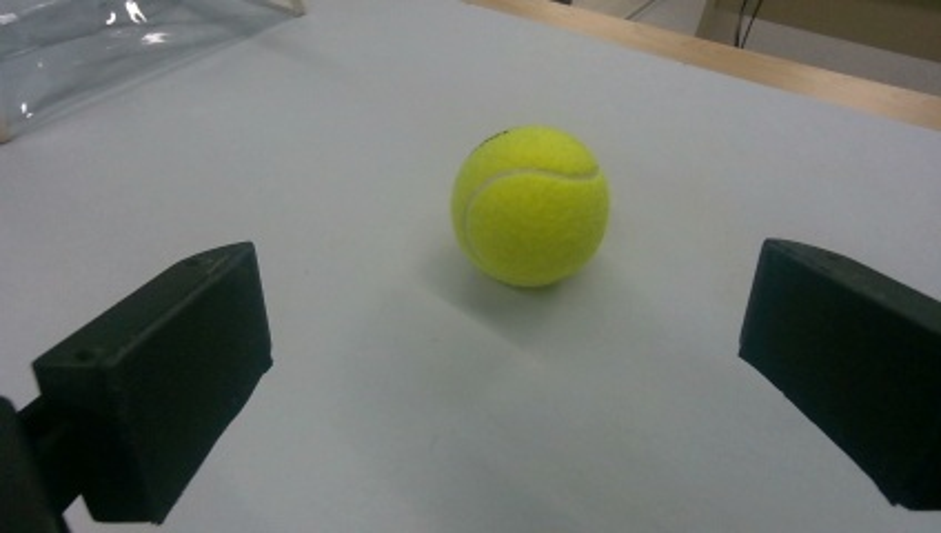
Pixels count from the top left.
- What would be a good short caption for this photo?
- Tennis ball between open gripper fingers
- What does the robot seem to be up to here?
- It seems to be lining up its open gripper to pick up a tennis ball.
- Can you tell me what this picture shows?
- A yellow-green tennis ball sits on a pale grey surface between two dark gripper fingers, with something clear and shiny in the top left corner.
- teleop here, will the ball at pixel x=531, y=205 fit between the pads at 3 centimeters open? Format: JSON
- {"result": false}
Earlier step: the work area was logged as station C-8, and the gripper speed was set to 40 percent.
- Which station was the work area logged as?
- Station C-8
